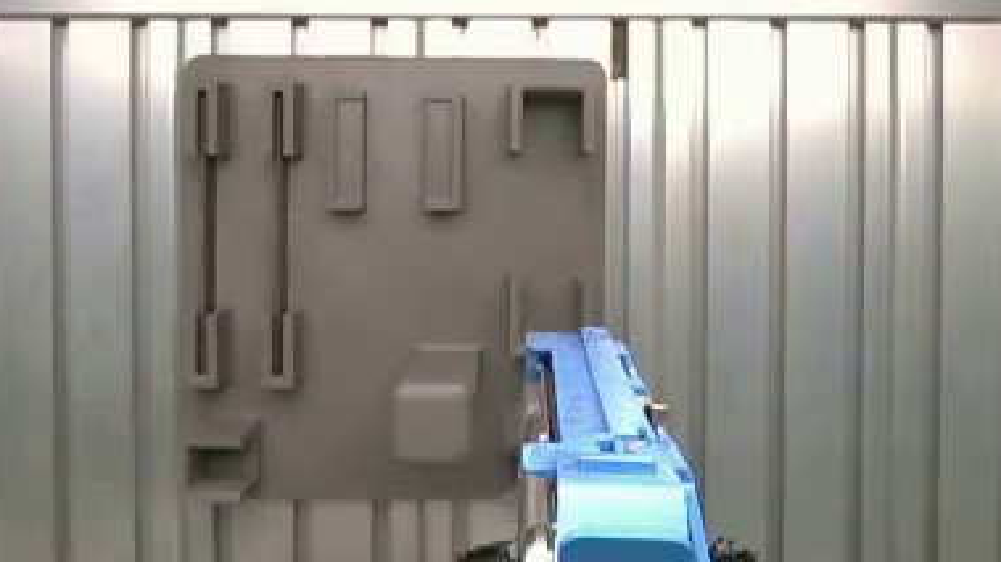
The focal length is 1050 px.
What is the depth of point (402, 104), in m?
0.509
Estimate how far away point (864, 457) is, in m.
0.527
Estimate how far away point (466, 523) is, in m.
0.522
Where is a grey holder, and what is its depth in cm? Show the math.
Location: (392, 215)
Edge pixels: (392, 59), (392, 497)
Size in pixels = 497 − 59 = 438 px
Actual size ≈ 21.6 cm
Depth = focal length × actual size / size in pixels = 1050 × 21.6 / 438 = 51.8 cm
